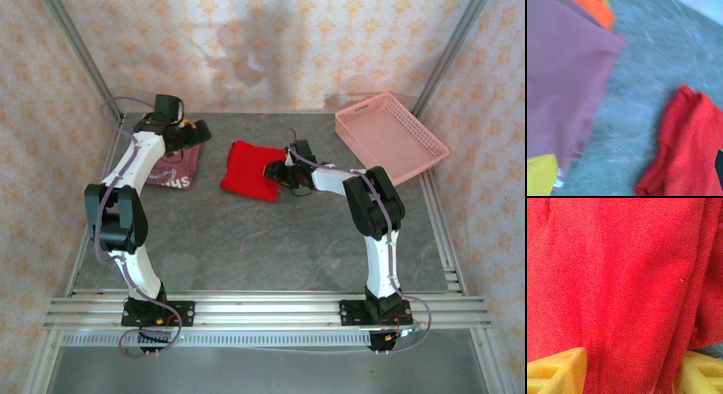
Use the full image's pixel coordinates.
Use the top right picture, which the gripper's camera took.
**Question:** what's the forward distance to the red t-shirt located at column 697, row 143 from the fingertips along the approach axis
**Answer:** 0.122m.

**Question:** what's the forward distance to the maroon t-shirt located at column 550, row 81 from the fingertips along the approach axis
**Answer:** 0.103m.

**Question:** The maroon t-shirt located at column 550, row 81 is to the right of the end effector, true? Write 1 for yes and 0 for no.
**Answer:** 0

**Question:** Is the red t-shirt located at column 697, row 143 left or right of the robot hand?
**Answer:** Right.

